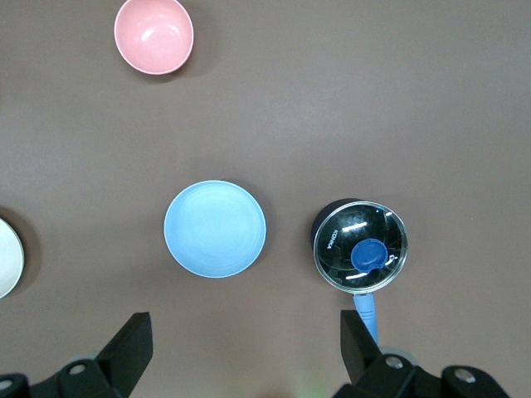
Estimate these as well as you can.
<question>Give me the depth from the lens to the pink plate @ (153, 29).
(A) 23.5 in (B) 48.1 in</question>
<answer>A</answer>
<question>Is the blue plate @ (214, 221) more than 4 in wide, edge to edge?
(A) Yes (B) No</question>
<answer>A</answer>
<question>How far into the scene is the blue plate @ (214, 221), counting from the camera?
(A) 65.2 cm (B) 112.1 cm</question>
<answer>A</answer>
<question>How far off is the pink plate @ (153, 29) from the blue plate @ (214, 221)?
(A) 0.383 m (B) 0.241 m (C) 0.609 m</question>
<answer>A</answer>
